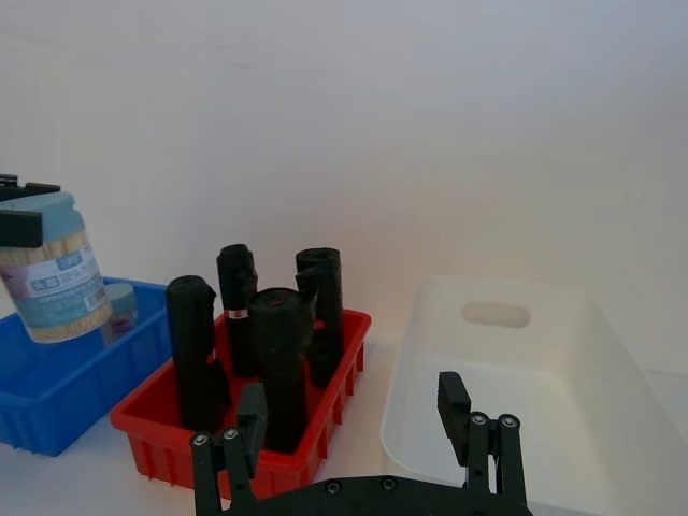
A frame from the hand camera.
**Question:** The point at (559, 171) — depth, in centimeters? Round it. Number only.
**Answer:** 48

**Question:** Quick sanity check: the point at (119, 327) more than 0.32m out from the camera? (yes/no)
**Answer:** Yes.

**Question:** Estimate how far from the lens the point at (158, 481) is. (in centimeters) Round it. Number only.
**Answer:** 38

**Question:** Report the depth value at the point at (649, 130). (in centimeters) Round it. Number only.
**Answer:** 44

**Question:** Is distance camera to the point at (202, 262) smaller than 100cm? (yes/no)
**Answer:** Yes.

